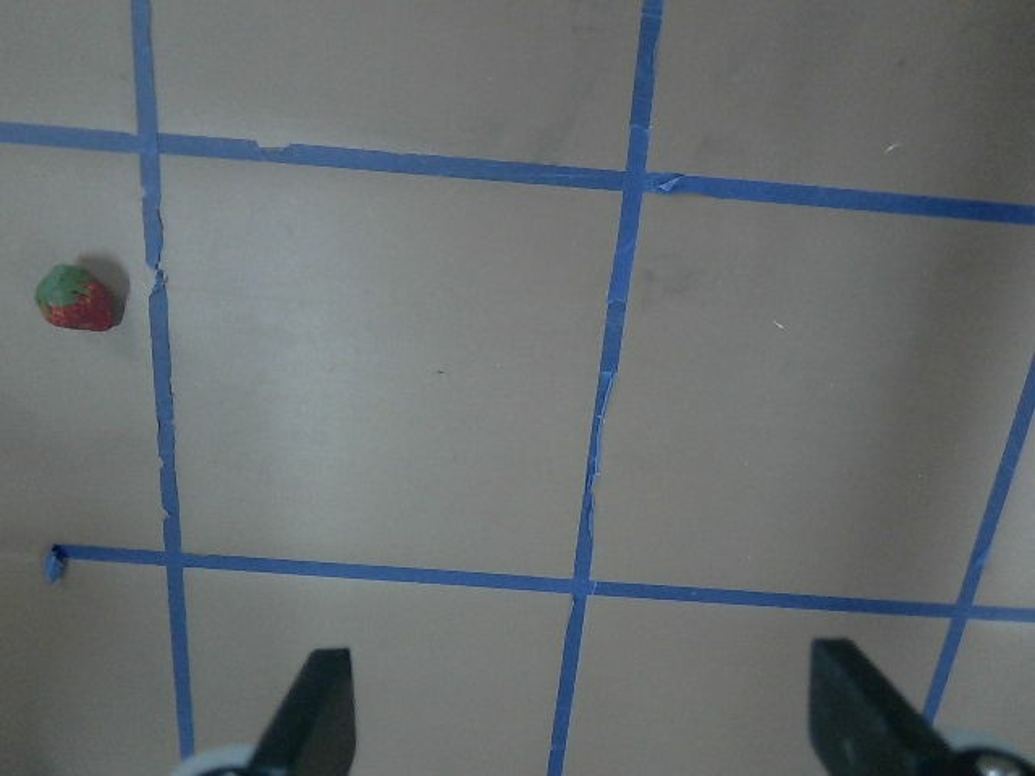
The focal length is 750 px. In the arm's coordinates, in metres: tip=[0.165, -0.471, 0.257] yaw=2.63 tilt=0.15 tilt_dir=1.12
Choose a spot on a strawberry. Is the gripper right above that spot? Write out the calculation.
Strawberry: at (73, 299)
Spot straight below the gripper: (541, 378)
Error right in the image: about -0.230 m
Error up in the image: about 0.053 m
Image right, in the arm's axes = (cos(yaw), sin(yaw)) = (cos(2.63), sin(2.63)) = (-0.872, 0.490)
Image up, in the arm's axes = (-sin(yaw), cos(yaw)) = (-0.490, -0.872)
Move = error right * image right + error up * image up = -0.230 * (-0.872, 0.490) + 0.053 * (-0.490, -0.872) = (0.175, -0.159) m
Target = tip + move = (0.165, -0.471) + (0.175, -0.159) = (0.340, -0.630) m
Distance to move = sqrt(0.175^2 + (-0.159)^2) = 0.236 m
Lined up (within 0.02 m)? 0.236 >= 0.02, so no
